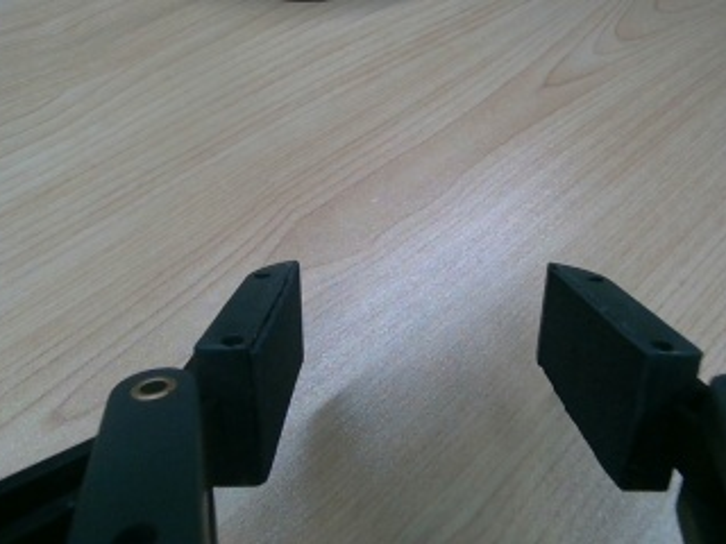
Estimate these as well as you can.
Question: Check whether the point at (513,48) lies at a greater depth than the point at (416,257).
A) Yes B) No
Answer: A

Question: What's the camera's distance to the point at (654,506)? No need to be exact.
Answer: 4 inches.

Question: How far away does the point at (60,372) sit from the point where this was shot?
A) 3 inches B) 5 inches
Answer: B

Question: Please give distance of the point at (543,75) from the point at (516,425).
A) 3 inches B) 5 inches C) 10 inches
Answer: B

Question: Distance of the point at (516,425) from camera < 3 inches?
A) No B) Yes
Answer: A

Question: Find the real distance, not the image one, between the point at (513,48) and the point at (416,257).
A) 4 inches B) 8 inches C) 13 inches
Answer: A

